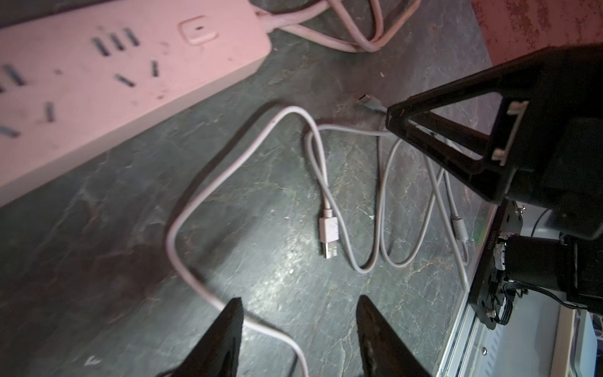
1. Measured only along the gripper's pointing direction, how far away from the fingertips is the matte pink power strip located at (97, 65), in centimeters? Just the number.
3.9
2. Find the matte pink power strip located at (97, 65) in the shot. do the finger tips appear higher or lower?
lower
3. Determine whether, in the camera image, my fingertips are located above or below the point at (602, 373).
above
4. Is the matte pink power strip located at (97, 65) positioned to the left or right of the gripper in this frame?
left
